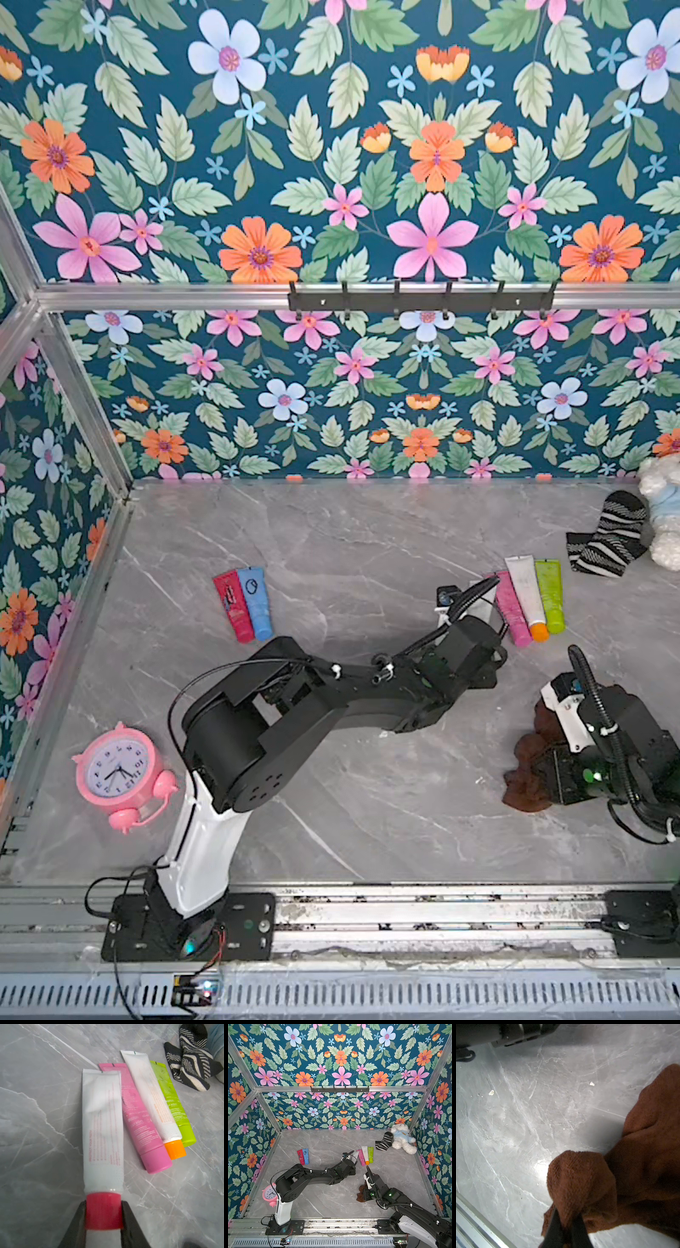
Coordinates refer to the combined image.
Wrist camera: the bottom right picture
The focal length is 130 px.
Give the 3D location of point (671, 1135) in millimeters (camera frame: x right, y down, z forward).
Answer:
(81, -1, 103)

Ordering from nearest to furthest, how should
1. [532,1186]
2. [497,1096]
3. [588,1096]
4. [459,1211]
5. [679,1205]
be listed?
[679,1205] < [588,1096] < [532,1186] < [497,1096] < [459,1211]

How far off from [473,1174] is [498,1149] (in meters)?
0.079

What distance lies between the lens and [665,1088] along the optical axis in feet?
0.352

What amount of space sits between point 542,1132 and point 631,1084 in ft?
0.385

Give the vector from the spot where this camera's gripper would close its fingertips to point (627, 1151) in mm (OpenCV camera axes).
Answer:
(57, -36, 19)

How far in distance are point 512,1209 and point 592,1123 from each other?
16.5 centimetres

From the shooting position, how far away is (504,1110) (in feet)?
0.655

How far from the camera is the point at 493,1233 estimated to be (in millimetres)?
198

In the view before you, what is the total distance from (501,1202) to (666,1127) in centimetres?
23.1

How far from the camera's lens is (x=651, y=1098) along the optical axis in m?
0.112

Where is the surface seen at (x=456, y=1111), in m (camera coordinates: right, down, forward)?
(-0.236, -0.049, 0.252)

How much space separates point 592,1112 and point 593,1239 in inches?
5.19

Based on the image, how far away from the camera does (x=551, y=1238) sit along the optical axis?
64 mm

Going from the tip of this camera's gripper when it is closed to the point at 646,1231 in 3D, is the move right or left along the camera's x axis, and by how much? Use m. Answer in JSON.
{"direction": "right", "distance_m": 0.079}

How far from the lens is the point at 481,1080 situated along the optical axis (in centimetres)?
22.6

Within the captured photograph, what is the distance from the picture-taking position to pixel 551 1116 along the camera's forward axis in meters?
0.167

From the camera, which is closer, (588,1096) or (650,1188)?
(650,1188)

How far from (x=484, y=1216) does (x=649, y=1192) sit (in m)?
0.246

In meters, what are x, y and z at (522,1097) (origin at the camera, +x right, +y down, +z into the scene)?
(-0.070, -0.055, 0.187)

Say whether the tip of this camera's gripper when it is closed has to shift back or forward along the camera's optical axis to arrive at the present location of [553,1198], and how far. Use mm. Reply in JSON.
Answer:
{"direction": "back", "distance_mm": 19}

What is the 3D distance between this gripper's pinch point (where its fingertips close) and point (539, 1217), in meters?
0.097

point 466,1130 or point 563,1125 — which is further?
point 466,1130

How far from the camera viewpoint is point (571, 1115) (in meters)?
0.157

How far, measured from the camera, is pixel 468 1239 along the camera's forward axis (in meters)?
0.219

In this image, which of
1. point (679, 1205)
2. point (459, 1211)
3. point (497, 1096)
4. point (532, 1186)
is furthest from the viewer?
point (459, 1211)
